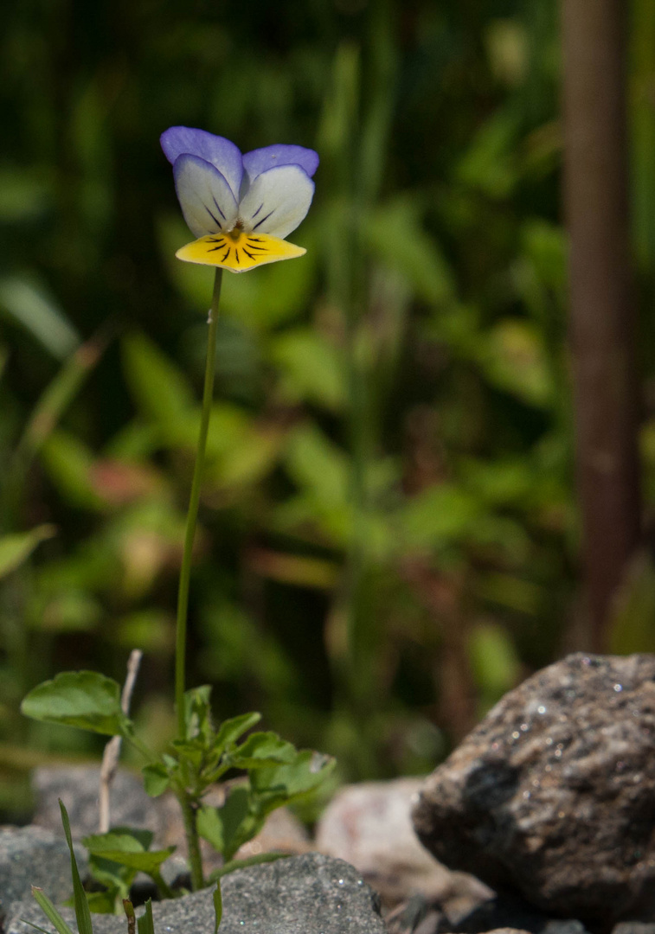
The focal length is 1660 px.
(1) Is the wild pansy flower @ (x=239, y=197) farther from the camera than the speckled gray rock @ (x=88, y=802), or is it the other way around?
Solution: the speckled gray rock
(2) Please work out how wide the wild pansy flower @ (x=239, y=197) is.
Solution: 25 millimeters
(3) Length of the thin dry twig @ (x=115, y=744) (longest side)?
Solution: 28 millimeters
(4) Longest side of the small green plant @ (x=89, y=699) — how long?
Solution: 104 millimeters
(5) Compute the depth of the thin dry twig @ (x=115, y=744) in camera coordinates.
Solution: 252 millimeters
